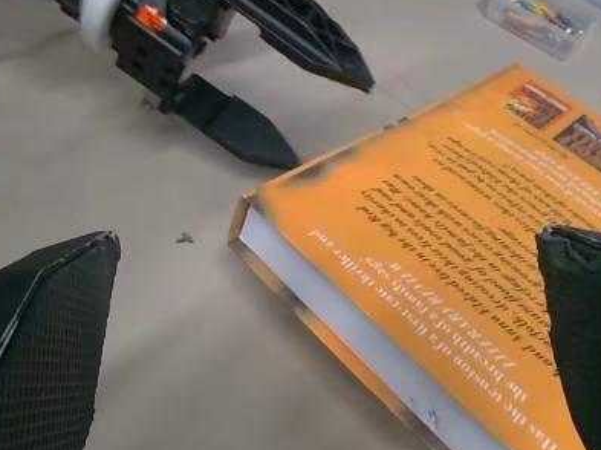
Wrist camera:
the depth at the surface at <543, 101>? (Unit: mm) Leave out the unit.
372
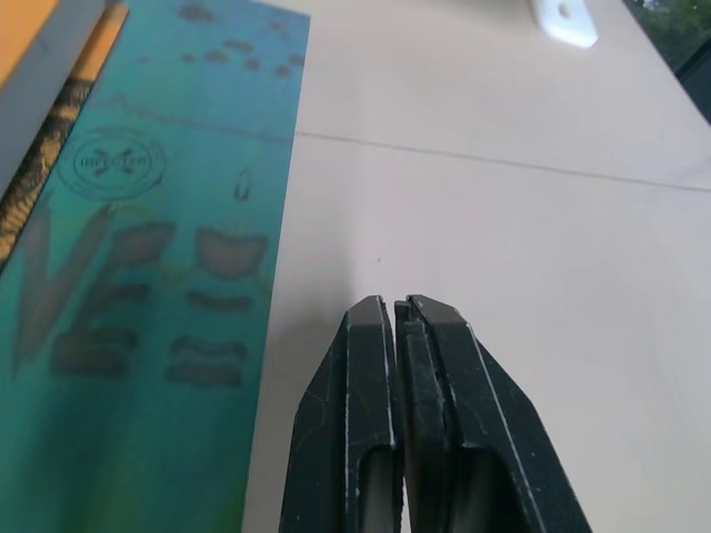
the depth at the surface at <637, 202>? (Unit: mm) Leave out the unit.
234
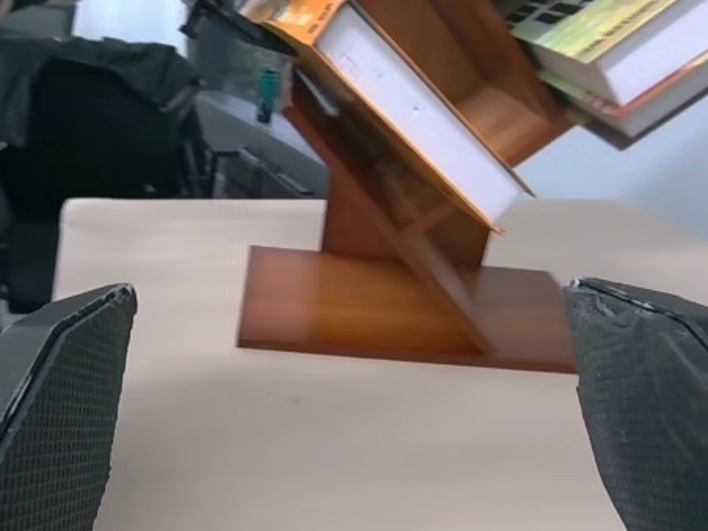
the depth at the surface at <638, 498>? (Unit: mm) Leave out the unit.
84
